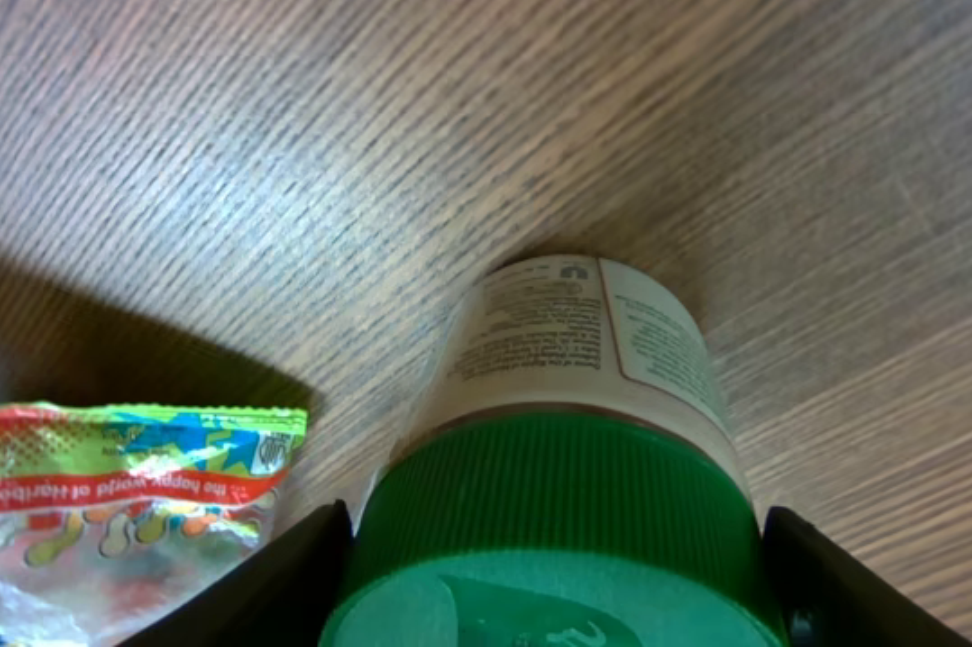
**Can you tell how far the small packet seen at <132, 487> is from the camera in inches?**
6.1

**The small packet seen at <132, 487> on the left side of the tool?**
yep

